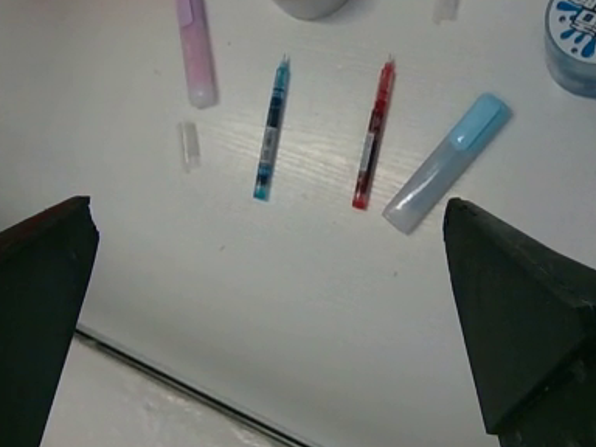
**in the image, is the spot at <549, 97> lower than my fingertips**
no

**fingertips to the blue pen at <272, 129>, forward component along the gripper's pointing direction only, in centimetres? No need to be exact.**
25 centimetres

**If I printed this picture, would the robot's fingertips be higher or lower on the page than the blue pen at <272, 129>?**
lower

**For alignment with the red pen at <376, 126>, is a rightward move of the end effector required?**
yes

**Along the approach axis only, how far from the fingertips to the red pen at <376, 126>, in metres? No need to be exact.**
0.23 metres

